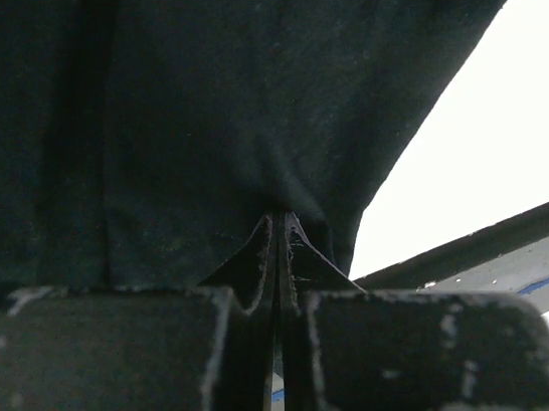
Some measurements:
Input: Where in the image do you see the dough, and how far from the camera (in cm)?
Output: not in frame
